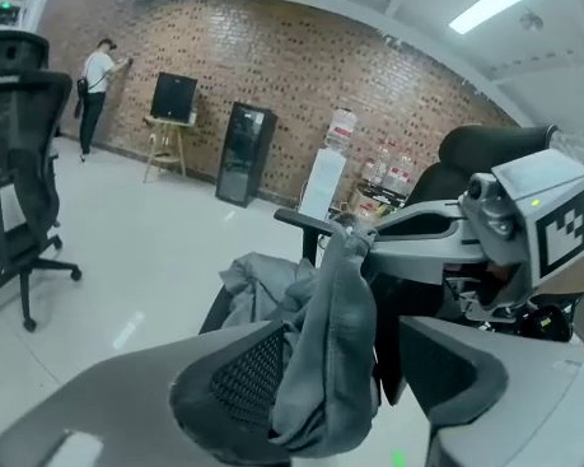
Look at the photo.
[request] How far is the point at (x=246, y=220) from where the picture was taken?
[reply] I'd estimate 194.1cm.
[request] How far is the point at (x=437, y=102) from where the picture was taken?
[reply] I'd estimate 161.2cm.
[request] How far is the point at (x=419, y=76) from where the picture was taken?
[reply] I'd estimate 152.8cm.
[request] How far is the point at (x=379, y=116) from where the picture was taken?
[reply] I'd estimate 184.9cm.
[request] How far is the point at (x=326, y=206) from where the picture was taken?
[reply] I'd estimate 212.8cm.
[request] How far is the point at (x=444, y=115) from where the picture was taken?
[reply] I'd estimate 165.7cm.
